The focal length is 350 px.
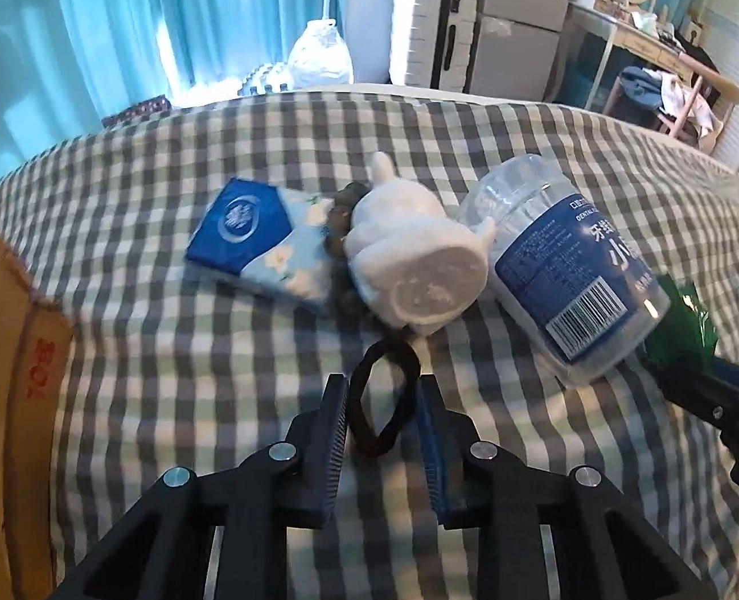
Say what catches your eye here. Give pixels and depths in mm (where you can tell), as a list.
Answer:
- white suitcase (430,38): 1086 mm
- blue label (564,277): 109 mm
- white plush toy (413,260): 108 mm
- blue tissue pack (248,237): 146 mm
- black hair tie (385,399)

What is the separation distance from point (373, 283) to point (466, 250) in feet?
0.105

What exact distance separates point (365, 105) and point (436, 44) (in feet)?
4.293

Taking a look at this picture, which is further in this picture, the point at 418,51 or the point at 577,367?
the point at 418,51

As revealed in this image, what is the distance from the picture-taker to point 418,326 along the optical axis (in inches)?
5.23

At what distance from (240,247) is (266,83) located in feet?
4.514

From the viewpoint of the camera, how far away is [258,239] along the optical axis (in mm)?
146

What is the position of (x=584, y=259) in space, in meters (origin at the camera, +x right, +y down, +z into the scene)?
(0.075, -0.014, 0.106)

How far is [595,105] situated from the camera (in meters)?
1.264

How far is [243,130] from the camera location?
0.185 meters

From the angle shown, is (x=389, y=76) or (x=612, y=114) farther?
(x=389, y=76)

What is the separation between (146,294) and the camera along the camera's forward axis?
5.92 inches

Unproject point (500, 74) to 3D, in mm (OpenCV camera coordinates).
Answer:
(571, -994, 1230)

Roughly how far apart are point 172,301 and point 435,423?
131 millimetres

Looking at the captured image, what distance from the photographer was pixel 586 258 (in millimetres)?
106

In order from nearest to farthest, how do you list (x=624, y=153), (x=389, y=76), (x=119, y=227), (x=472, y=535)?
1. (x=472, y=535)
2. (x=119, y=227)
3. (x=624, y=153)
4. (x=389, y=76)

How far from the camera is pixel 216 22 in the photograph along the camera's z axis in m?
1.220

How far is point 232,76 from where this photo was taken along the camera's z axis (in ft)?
4.986
